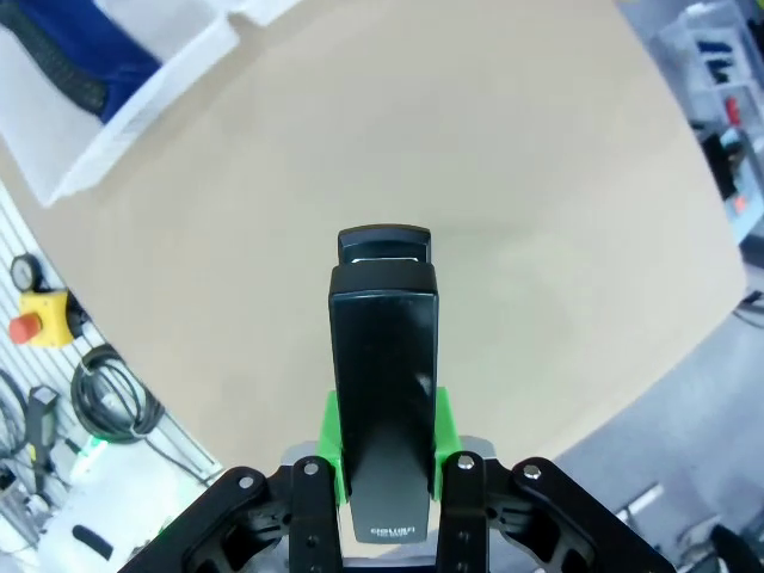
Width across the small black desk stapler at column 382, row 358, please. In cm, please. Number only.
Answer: 2.5
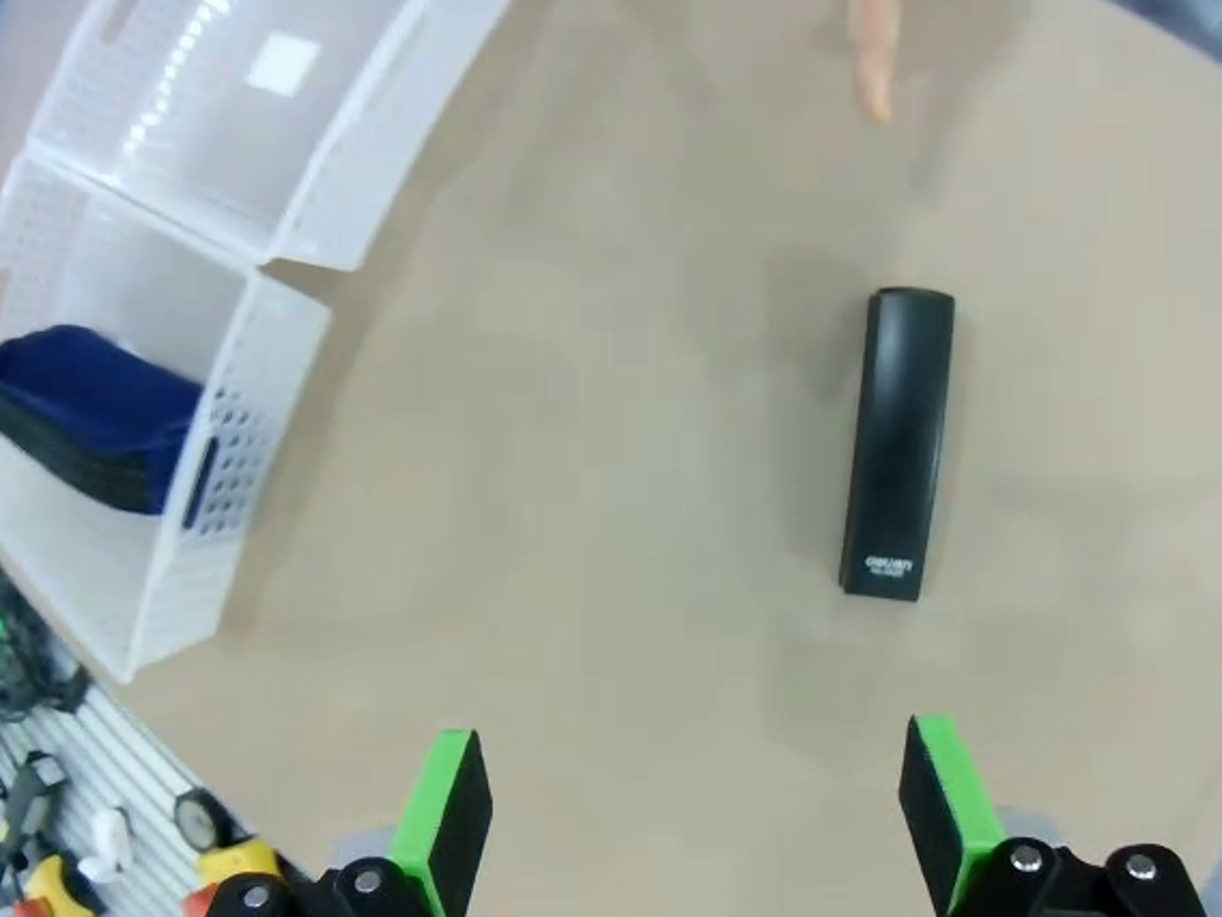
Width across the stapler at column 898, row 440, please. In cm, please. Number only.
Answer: 3.1
